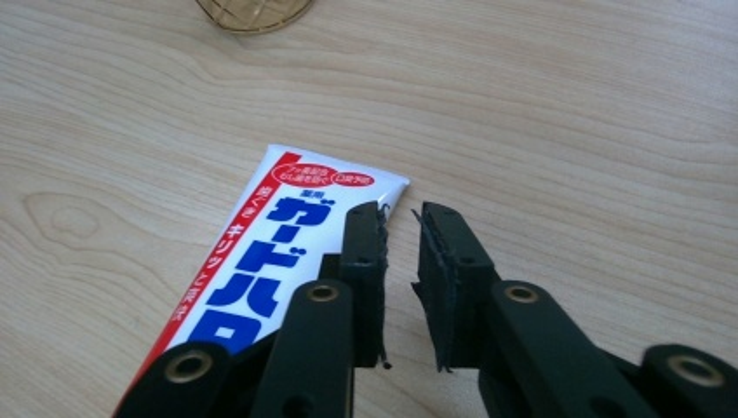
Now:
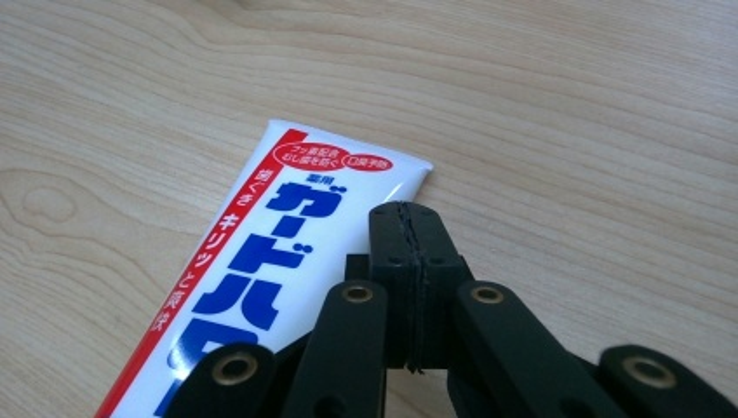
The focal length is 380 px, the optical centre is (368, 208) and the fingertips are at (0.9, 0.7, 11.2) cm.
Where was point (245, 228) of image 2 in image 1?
[249, 236]
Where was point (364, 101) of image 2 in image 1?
[351, 127]
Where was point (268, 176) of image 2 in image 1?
[268, 192]
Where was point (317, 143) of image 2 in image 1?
[310, 164]
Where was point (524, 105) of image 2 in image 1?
[489, 127]
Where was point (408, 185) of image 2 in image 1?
[388, 197]
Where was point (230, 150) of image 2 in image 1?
[234, 172]
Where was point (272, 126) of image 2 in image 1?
[271, 150]
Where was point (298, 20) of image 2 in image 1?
[292, 57]
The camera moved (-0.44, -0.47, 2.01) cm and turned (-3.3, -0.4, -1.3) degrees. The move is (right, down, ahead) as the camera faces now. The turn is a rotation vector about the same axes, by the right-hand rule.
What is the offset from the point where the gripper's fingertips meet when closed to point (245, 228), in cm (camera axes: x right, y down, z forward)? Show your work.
In image 1: (249, 236)
Lens distortion: small
Corrected for the turn = (249, 236) rotated by (3.3, 0.4, 1.3) degrees = (252, 211)
Shift in y = 211 - 228 = -17 px
Pixels from centre = 211 - 208 = 3 px
Depth = (focal length * move down - pixels from centre * move ahead) / shift = (380 * (-0.47) - 3 * 2.01) / (-17) = (-178.6 - 6.03) / (-17) = -184.63 / (-17) = 10.9 cm
Right of the camera = (x - centre x) * depth / focal length = (245 - 368) * 10.9 / 380 = -3.5 cm
Down from the camera = (y - centre y) * depth / focal length = (228 - 208) * 10.9 / 380 = 0.6 cm
From the fingertips = (right, down, depth) - fingertips = (-3.5, 0.6, 10.9) - (0.9, 0.7, 11.2) = (-4.4, -0.1, -0.3) cm
Between the fingers? maybe
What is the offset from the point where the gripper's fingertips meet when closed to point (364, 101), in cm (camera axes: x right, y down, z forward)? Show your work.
In image 1: (351, 127)
Lens distortion: small
Corrected for the turn = (351, 127) rotated by (3.3, 0.4, 1.3) degrees = (356, 103)
Shift in x = 356 - 364 = -8 px, too small to triangulate
Estimated depth ≈ 15.2 cm
Right of the camera = (x - centre x) * depth / focal length = (364 - 368) * 15.2 / 380 = -0.2 cm
Down from the camera = (y - centre y) * depth / focal length = (101 - 208) * 15.2 / 380 = -4.3 cm
From the fingertips = (right, down, depth) - fingertips = (-0.2, -4.3, 15.2) - (0.9, 0.7, 11.2) = (-1.1, -5.0, 4.0) cm
Between the fingers? no
